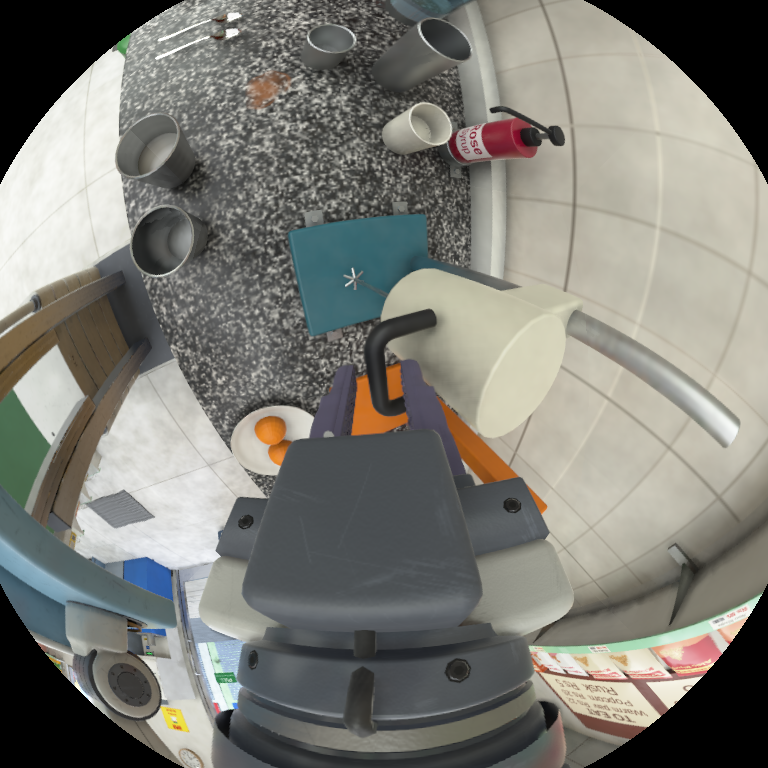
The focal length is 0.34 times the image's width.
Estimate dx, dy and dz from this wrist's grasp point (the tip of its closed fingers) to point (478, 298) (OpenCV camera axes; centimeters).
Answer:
(6.1, -4.5, -2.4)

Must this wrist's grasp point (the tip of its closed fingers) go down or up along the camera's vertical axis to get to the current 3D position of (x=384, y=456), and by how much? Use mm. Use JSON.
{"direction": "down", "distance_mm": 19}

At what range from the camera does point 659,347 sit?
229 millimetres

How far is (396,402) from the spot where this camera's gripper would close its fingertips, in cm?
2.5

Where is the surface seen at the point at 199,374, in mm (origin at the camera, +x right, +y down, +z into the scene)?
(-318, -16, 372)

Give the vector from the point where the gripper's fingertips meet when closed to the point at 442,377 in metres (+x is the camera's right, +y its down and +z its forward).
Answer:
(0.039, 0.002, -0.014)

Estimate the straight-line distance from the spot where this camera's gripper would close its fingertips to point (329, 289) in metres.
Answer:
0.277

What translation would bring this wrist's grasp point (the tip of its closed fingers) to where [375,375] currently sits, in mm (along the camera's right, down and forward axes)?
(-1, 1, -15)

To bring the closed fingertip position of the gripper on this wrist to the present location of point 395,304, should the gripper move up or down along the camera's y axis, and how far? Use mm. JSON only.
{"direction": "up", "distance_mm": 55}

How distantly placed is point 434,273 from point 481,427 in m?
0.123

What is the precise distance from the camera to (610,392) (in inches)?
13.29

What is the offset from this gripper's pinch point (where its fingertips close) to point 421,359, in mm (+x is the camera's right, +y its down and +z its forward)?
(29, -10, 3)

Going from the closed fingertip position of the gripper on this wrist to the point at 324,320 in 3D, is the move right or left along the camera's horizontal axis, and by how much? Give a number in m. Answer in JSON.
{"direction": "left", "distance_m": 0.095}

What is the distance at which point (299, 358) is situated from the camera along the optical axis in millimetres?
451

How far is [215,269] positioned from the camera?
1.001ft

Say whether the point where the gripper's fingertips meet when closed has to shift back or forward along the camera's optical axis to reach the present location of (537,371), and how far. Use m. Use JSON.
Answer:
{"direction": "back", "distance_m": 0.024}

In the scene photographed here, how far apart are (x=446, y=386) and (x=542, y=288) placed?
18.1cm

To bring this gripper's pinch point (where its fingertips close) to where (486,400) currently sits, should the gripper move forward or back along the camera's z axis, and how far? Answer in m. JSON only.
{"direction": "back", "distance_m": 0.038}

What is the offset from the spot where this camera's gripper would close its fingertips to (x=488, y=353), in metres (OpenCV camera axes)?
(0.056, -0.009, -0.045)

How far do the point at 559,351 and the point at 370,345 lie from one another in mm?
126
